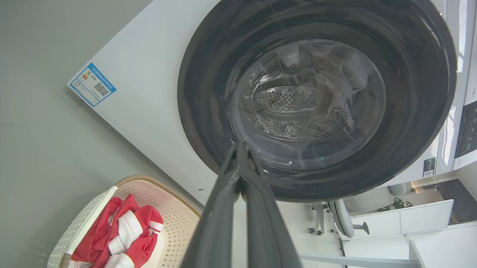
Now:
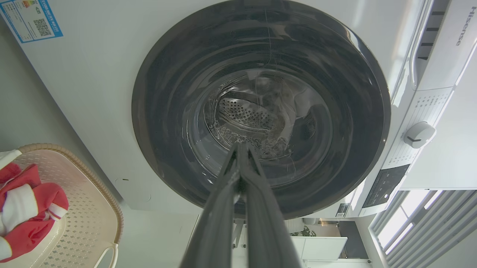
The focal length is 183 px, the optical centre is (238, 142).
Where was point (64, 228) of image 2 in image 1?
[166, 240]
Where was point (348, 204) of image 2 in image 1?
[435, 159]
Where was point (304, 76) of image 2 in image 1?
[331, 37]
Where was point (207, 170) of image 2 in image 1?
[261, 161]
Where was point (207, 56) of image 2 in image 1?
[229, 59]
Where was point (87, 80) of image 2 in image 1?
[145, 118]
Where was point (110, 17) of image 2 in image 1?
[144, 61]
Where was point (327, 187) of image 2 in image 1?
[400, 145]
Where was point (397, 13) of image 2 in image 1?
out of view
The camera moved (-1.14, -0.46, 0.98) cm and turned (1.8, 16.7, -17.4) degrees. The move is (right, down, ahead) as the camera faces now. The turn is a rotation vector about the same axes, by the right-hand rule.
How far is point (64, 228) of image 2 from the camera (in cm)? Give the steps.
In image 1: (166, 240)
Lens distortion: too large to triangulate
Depth by eye ≈ 39.6 cm
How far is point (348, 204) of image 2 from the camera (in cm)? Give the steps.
In image 1: (435, 159)
Lens distortion: too large to triangulate
Depth by eye ≈ 45.9 cm
